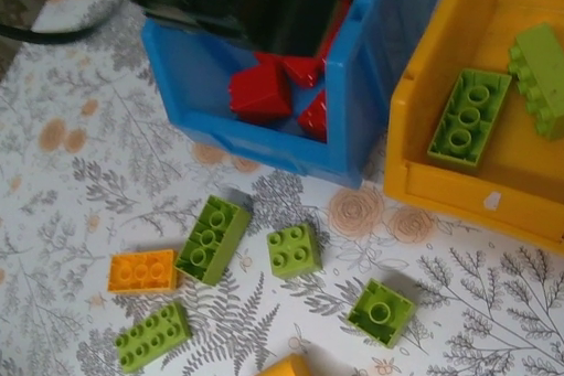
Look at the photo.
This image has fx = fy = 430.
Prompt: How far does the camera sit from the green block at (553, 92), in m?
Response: Approximately 0.248 m.

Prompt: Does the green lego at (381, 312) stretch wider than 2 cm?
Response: Yes.

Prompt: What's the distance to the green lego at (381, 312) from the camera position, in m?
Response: Approximately 0.270 m.

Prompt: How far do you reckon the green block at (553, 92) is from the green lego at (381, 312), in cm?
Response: Approximately 16.5 cm.

